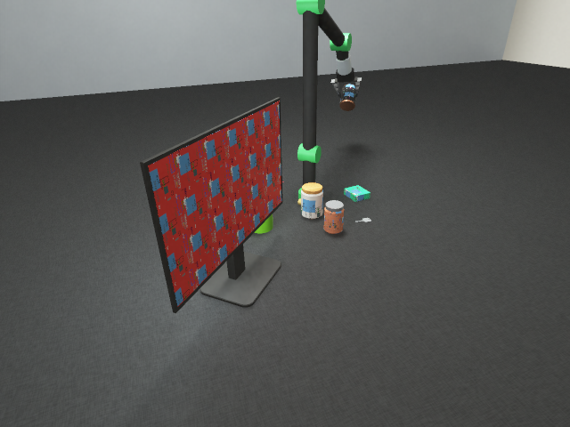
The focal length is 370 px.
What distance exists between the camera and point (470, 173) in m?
1.746

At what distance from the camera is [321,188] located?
1354 millimetres

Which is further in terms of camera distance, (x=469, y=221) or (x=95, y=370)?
(x=469, y=221)

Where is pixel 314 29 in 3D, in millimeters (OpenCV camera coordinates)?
(98, -603, 1217)

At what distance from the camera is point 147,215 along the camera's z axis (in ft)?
4.724

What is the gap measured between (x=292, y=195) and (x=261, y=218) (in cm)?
46.6

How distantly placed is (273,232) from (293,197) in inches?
11.43

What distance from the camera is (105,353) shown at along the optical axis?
862 millimetres

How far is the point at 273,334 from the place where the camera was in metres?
0.902

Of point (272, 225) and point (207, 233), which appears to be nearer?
point (207, 233)

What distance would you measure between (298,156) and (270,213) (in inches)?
13.85

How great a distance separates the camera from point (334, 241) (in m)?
1.257

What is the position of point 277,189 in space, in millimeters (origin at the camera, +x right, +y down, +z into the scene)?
(-24, -76, 1202)

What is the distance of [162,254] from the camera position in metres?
0.739

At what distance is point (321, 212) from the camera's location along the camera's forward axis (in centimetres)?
139.7

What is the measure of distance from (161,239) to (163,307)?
0.344m

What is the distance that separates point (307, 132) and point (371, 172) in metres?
0.524

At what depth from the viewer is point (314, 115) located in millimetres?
1358

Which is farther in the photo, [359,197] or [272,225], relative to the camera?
[359,197]

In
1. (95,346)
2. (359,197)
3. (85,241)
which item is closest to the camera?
(95,346)

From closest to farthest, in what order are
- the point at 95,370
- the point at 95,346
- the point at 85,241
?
1. the point at 95,370
2. the point at 95,346
3. the point at 85,241

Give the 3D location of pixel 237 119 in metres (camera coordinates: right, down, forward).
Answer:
(-0.115, -0.228, 0.900)

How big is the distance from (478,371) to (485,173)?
119.0 centimetres
